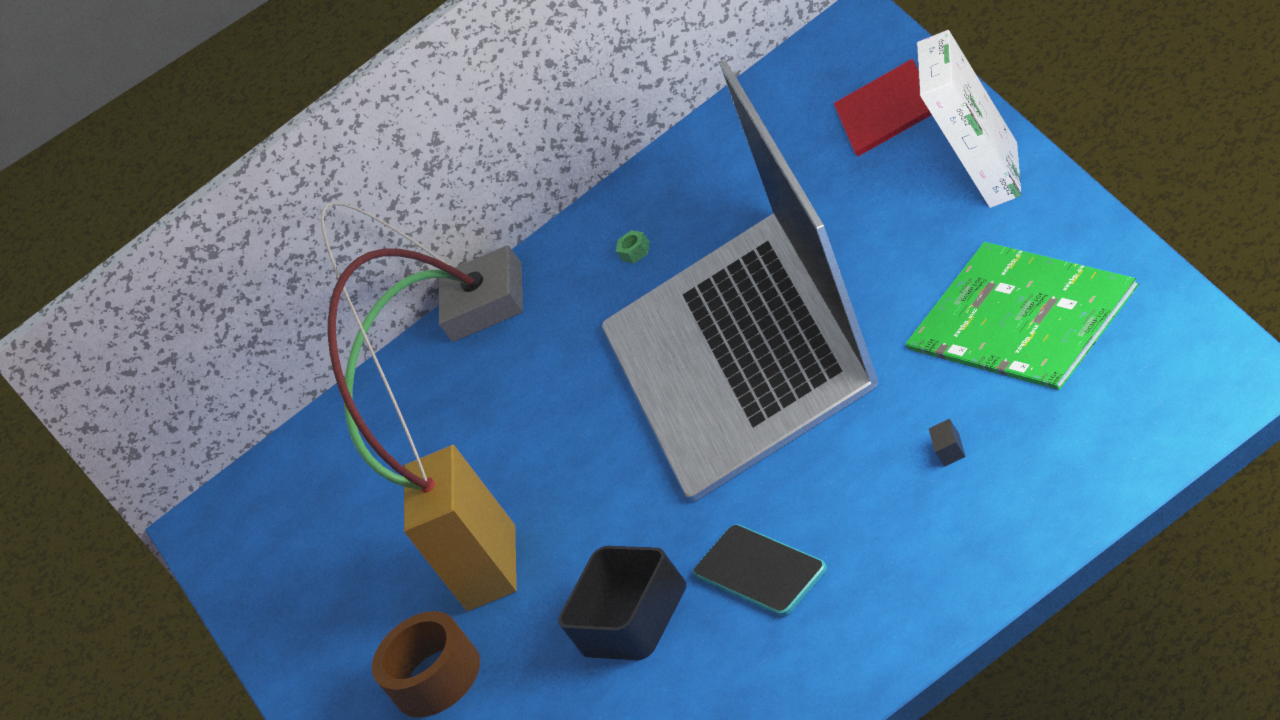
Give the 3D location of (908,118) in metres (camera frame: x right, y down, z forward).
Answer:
(0.295, -0.265, 4.908)

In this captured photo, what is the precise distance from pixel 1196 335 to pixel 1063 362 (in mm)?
141

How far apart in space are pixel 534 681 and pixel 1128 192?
5.098 feet

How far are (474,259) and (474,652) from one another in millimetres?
599

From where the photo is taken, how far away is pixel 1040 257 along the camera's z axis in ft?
15.21

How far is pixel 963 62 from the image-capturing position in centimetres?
470.5

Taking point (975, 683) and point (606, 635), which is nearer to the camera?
point (606, 635)

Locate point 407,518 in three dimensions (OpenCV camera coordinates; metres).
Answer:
(-0.241, 0.164, 4.637)

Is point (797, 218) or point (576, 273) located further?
point (576, 273)

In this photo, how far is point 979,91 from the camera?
15.501 ft

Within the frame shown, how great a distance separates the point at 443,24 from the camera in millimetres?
4939

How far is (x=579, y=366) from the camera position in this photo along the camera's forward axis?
4903mm

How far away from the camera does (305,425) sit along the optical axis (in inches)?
199.73

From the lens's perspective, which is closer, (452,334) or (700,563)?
(700,563)

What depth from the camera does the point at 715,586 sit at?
454.3 centimetres

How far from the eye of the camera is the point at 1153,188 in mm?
5814

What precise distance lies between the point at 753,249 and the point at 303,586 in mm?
613

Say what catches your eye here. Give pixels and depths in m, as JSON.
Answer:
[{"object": "block", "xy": [947, 442], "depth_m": 4.491}, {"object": "tray", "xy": [622, 602], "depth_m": 4.597}]
